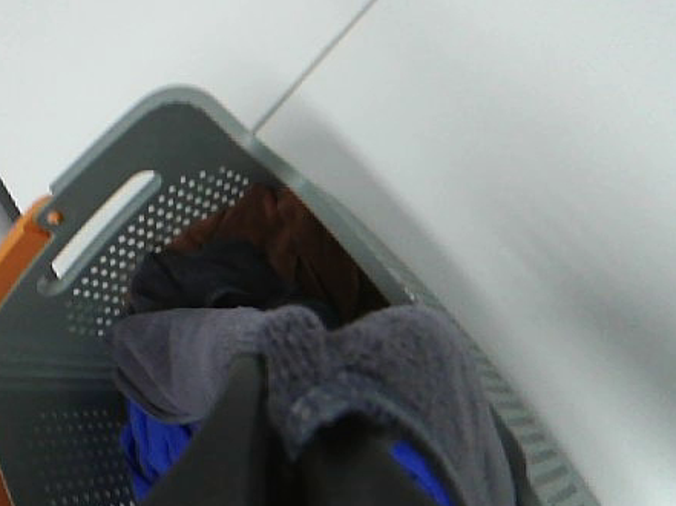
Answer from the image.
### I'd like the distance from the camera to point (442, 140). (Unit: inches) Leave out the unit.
22.1

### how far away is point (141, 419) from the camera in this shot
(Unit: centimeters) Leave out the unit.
57.0

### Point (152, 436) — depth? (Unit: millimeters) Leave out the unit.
560

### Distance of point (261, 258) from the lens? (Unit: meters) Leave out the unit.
0.556

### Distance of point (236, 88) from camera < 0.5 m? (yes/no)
No

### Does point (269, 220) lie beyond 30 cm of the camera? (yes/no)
Yes

